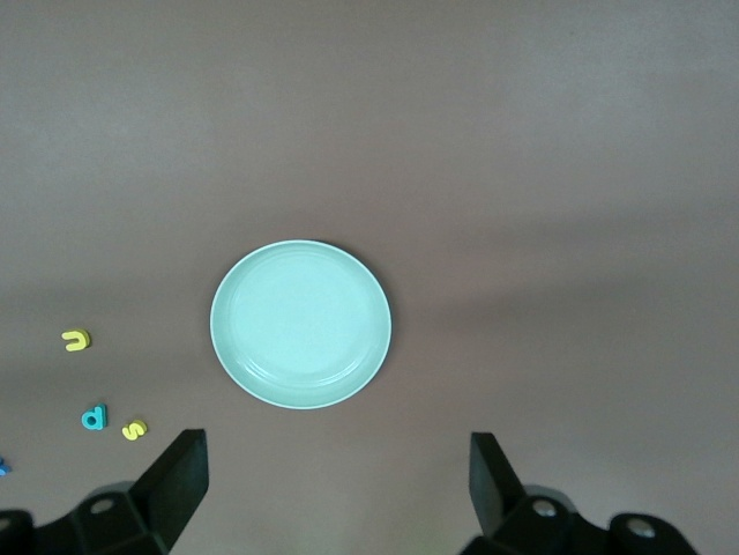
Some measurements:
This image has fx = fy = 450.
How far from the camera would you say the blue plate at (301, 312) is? Estimated at 0.509 m.
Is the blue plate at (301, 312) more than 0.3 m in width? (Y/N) N
